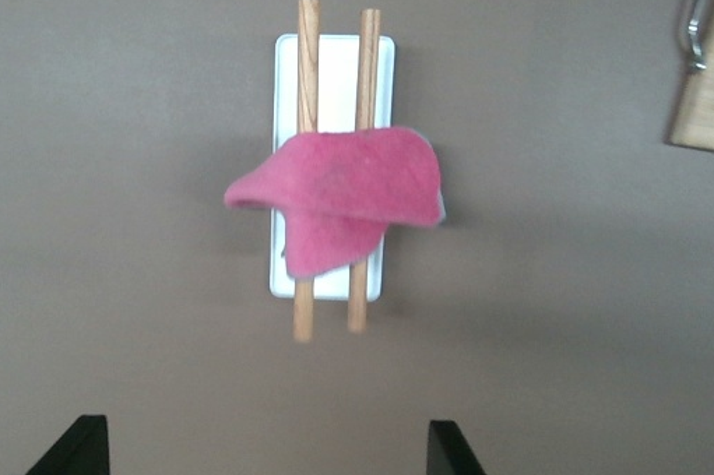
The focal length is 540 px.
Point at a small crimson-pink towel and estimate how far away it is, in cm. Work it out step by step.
Pixel: (347, 183)
Edge pixels: (309, 133), (365, 255)
Size in pixels = sqrt((365 - 309)^2 + (255 - 133)^2) = 134 px
Actual size: about 10.3 cm
Depth = focal length * actual size / size in pixels = 540 * 10.3 / 134 = 41.5 cm
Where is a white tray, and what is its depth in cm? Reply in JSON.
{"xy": [337, 53], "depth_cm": 47.7}
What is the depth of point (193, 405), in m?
0.561
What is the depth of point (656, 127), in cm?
48.7
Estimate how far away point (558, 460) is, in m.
0.549
